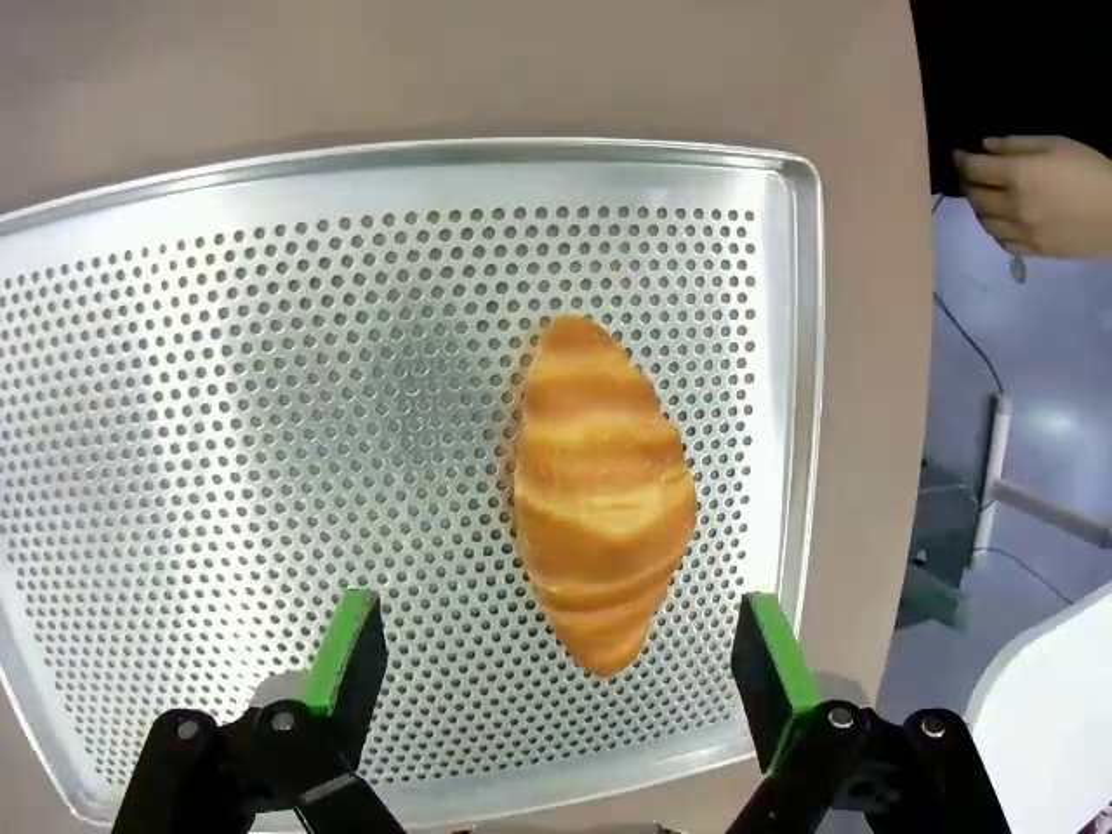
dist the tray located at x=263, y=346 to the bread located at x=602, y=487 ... 135 mm.
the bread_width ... 66 mm.
